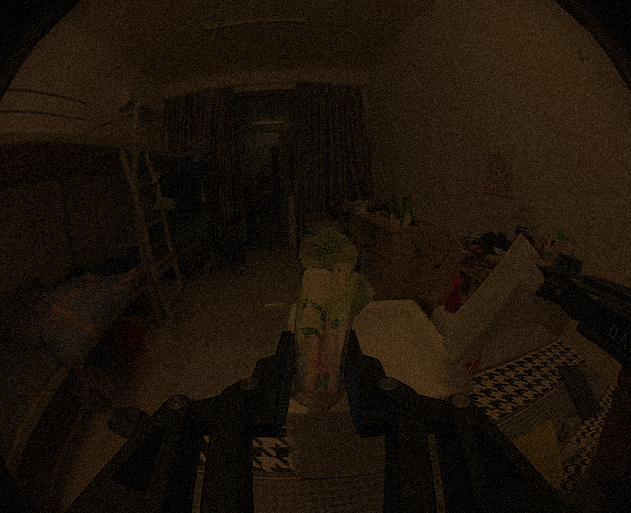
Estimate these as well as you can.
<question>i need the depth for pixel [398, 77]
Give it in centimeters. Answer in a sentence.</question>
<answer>It's about 212 cm away.</answer>
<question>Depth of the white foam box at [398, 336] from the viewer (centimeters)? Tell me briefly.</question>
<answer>32 cm from the camera.</answer>
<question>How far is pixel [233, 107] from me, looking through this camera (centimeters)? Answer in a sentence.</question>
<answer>It's about 295 cm away.</answer>
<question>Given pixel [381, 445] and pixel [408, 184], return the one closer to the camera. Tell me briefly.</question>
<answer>Pixel [381, 445], by the look of it.</answer>
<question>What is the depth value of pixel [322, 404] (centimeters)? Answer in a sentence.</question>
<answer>I'd say 11 cm.</answer>
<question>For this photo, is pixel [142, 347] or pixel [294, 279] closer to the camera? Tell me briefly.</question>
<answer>Pixel [142, 347].</answer>
